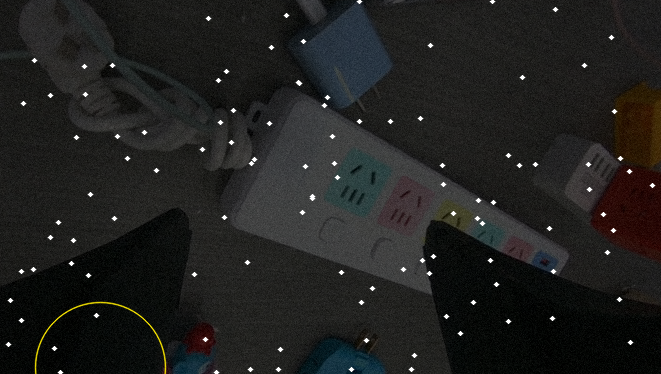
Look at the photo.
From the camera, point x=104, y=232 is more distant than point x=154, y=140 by 3.3 cm.
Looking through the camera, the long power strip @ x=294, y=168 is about 21.6 cm away.
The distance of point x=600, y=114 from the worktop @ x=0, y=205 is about 44.0 cm.
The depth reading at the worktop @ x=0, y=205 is 18.8 cm.
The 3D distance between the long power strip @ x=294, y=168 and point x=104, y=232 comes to 10.6 cm.
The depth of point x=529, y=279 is 9.0 cm.
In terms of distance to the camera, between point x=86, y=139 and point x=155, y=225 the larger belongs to point x=86, y=139.
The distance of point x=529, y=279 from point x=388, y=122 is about 19.0 cm.
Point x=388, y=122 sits 27.0 cm from the camera.
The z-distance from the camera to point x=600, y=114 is 36.7 cm.
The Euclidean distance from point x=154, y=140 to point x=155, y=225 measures 6.8 cm.
